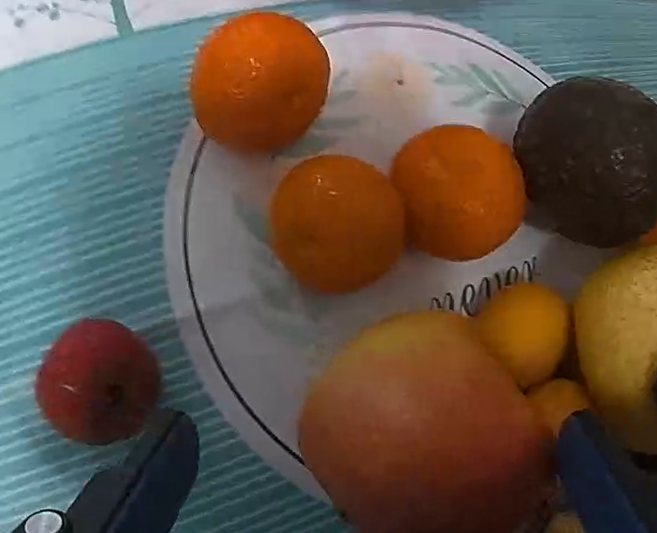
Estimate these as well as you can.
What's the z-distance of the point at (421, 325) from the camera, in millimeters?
127 millimeters

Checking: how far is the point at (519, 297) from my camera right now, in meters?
0.16 meters

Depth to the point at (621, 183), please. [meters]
0.14 meters

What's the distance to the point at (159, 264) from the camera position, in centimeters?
16 centimeters

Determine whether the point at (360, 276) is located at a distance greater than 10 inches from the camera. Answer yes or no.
no

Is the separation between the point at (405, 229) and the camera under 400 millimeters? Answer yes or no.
yes

